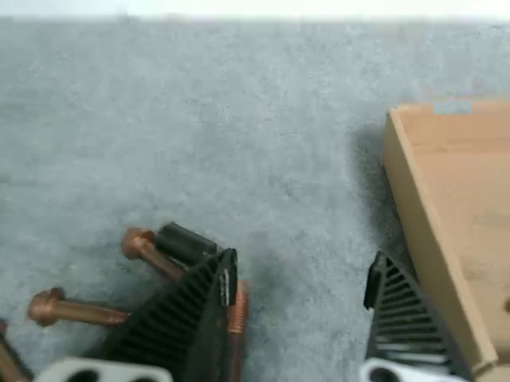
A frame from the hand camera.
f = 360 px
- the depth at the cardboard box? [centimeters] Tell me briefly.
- Depth: 24.3 centimeters.
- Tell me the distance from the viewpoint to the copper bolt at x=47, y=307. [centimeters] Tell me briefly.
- Close to 18.6 centimeters.
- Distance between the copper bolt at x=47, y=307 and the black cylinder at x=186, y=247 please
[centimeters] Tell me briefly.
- My estimate is 7.6 centimeters.
